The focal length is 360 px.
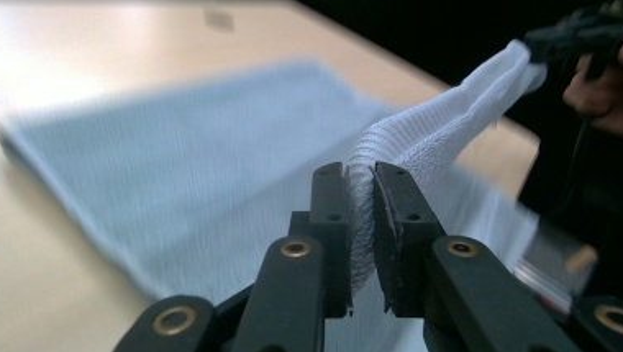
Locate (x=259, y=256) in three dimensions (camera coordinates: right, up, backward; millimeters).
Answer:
(-36, -57, -254)

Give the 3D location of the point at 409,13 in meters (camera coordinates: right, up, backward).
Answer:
(0.346, 0.576, -1.237)

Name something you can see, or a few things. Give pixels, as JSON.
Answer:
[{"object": "towel", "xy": [435, 135]}]

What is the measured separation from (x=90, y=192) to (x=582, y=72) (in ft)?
1.461

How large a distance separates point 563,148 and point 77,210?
1.284m

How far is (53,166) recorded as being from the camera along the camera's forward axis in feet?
0.873

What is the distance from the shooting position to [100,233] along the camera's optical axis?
0.771ft

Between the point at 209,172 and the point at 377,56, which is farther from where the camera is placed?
the point at 377,56

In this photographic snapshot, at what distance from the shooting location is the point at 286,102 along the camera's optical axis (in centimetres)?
43.7

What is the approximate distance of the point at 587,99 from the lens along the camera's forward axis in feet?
1.122

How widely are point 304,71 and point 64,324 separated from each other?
0.424 meters

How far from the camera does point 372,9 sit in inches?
51.77

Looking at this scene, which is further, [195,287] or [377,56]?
[377,56]

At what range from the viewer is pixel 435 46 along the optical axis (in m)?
1.212

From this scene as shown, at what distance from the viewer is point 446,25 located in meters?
1.166

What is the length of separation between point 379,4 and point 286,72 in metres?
0.976

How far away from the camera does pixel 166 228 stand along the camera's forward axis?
0.820ft

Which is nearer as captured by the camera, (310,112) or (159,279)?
(159,279)
